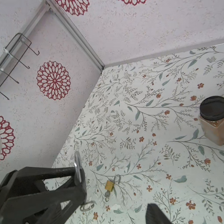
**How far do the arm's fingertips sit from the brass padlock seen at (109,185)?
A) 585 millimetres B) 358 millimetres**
B)

